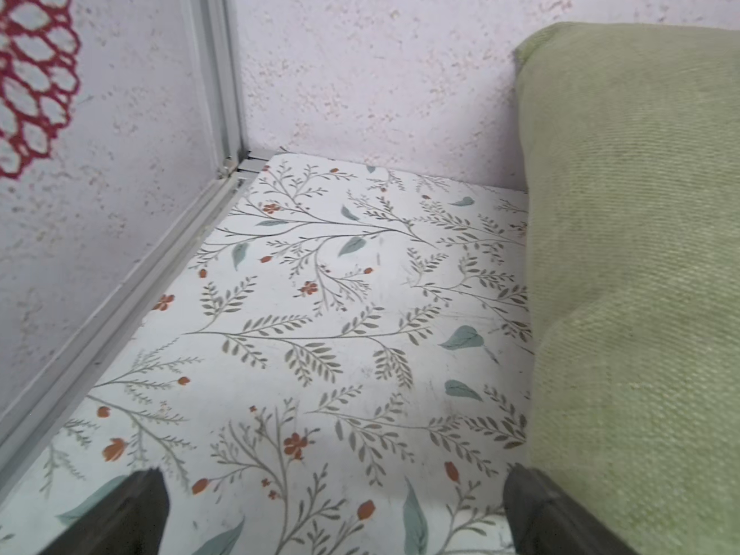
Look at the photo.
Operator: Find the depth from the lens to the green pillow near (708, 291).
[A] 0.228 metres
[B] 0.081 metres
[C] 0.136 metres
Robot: [C]
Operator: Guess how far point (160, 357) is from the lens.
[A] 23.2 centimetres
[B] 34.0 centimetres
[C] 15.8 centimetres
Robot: [A]
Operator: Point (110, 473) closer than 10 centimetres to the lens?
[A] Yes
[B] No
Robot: [B]
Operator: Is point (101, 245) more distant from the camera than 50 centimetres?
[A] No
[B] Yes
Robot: [A]
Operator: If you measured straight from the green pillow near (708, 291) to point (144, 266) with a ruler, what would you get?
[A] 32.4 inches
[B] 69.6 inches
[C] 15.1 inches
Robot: [C]
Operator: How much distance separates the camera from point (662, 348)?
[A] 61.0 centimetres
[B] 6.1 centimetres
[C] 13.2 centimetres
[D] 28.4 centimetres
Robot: [C]
